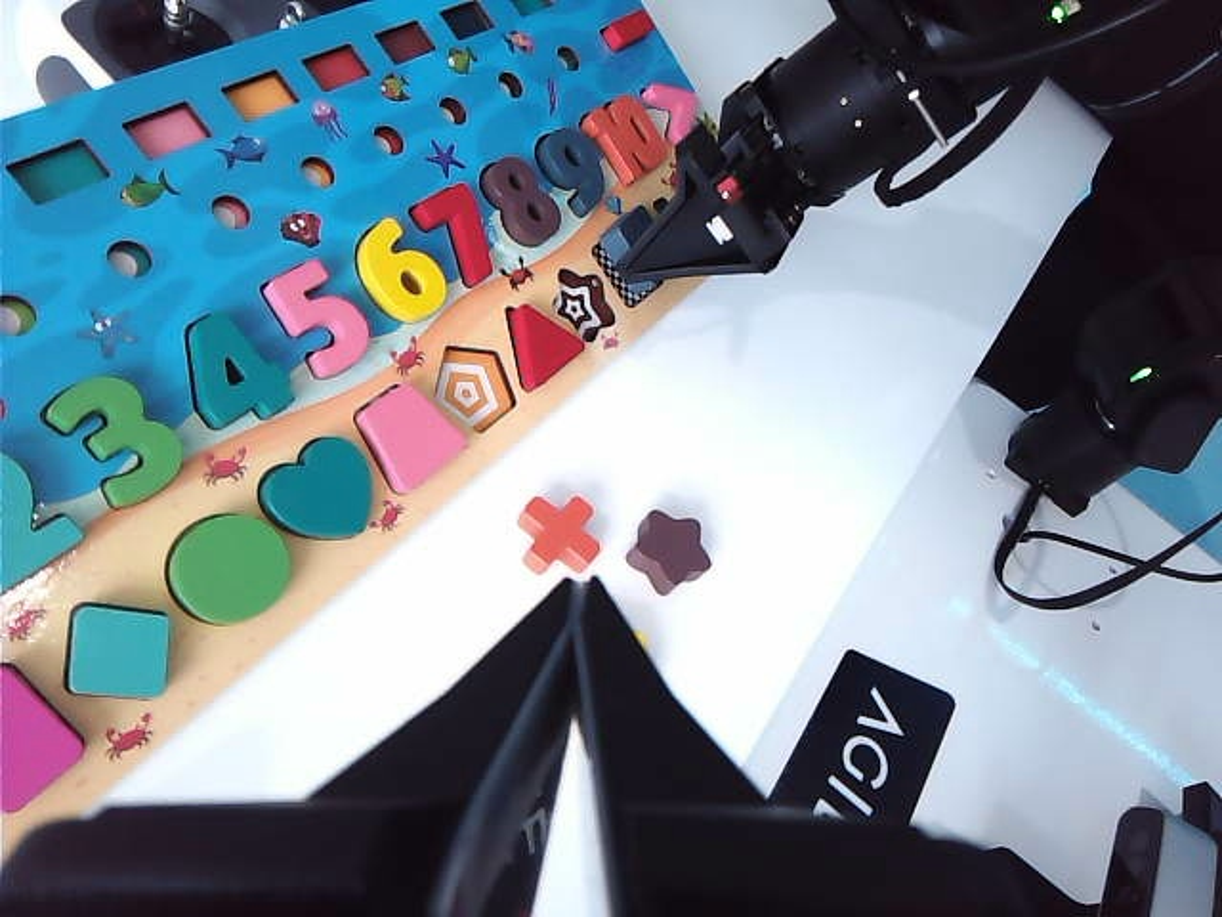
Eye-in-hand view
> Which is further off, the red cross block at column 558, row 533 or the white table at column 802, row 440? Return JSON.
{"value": "white table"}
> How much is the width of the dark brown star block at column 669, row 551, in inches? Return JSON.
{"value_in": 1.5}
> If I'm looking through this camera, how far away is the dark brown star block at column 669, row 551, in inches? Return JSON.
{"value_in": 16.0}
